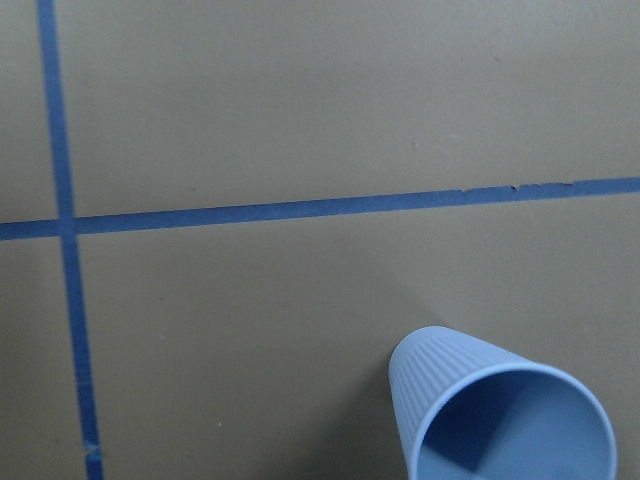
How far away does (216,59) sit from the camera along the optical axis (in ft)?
0.88

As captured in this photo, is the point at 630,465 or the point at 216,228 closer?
the point at 216,228

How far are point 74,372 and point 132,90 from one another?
16.9 cm

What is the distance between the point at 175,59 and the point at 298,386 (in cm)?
20.6

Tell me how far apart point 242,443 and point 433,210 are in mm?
184

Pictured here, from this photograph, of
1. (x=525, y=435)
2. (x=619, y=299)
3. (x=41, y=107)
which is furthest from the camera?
(x=619, y=299)

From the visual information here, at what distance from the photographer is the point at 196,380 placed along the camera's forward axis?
11.04 inches

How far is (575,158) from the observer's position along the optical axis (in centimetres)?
28.3

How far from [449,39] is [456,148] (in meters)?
0.06

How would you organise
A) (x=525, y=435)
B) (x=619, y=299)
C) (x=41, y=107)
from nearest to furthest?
(x=525, y=435), (x=41, y=107), (x=619, y=299)

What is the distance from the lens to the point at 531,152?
0.28 meters

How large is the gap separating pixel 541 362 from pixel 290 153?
0.20 m

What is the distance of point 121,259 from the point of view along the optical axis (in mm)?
273

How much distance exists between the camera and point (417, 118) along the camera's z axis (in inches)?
10.87

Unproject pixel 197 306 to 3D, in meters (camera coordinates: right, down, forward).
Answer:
(-0.073, 0.038, 0.277)

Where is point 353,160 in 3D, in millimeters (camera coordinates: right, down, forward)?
(20, -49, 276)

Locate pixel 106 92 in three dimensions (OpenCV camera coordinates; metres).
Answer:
(-0.122, -0.086, 0.266)

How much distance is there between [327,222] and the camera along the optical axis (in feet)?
0.91

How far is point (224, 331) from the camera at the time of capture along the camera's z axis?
0.915ft

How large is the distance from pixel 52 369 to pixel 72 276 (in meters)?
0.06

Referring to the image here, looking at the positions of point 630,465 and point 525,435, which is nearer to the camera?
point 525,435

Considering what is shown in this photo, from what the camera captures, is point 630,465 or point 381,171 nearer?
point 381,171

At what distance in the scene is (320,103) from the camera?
10.72 inches
